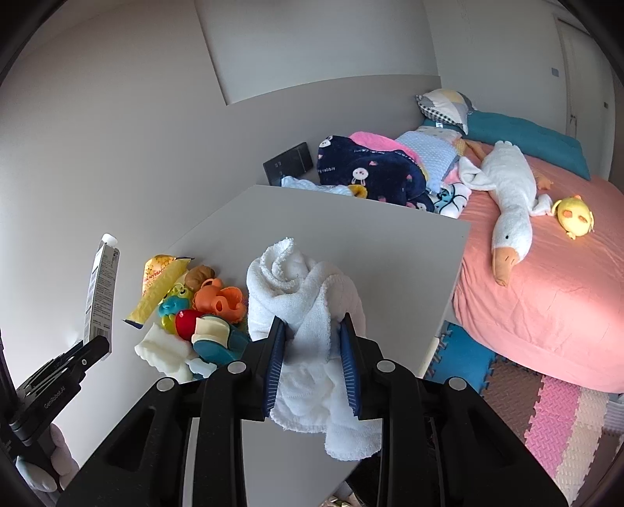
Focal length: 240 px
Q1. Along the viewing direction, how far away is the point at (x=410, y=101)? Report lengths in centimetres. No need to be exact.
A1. About 119 cm.

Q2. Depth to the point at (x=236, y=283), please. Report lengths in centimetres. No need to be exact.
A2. Its depth is about 32 cm.

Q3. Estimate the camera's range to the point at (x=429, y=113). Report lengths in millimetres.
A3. About 1292 mm.

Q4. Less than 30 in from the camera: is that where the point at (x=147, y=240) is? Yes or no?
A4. yes

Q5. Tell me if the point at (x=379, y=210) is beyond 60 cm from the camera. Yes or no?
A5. no

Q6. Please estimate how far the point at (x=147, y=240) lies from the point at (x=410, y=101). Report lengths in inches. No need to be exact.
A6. 62 in

